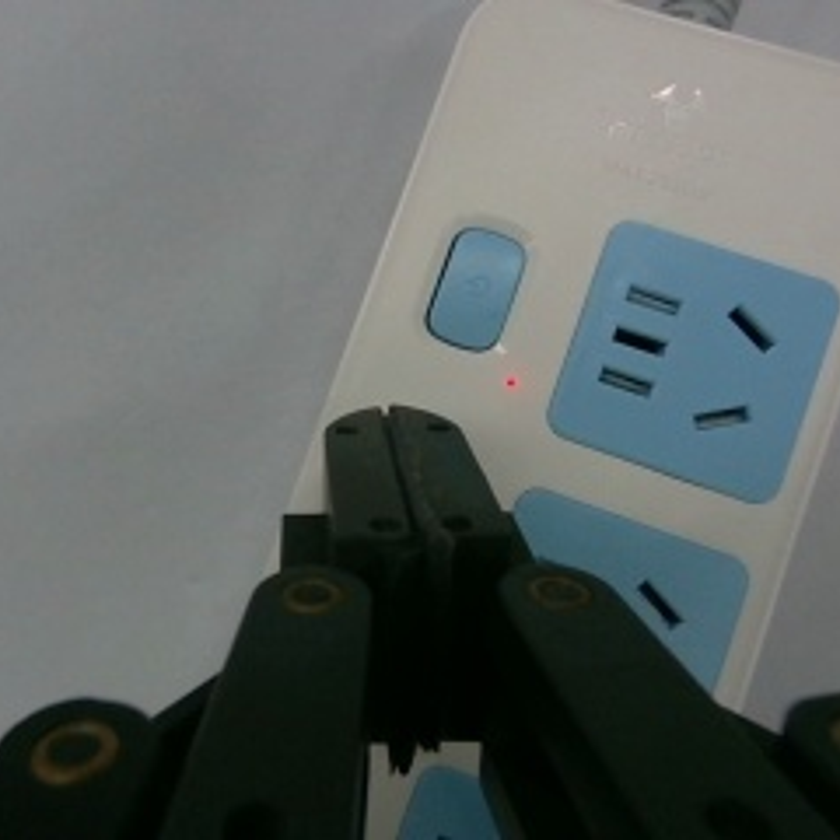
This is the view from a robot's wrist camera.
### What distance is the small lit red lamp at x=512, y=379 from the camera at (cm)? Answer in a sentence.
The estimated depth of the small lit red lamp at x=512, y=379 from the camera is 11.3 centimetres.

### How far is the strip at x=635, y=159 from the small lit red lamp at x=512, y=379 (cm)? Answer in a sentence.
The segment joining the strip at x=635, y=159 and the small lit red lamp at x=512, y=379 has a length of 3.8 centimetres.

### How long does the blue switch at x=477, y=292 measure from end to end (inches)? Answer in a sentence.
The maximum extent of the blue switch at x=477, y=292 is roughly 0.7 inches.

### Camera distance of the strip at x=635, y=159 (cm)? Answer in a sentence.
Measured from the camera, the strip at x=635, y=159 is 11.4 centimetres away.

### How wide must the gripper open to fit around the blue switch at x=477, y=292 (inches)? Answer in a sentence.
The physical width of the blue switch at x=477, y=292 comes out to 0.5 inches.

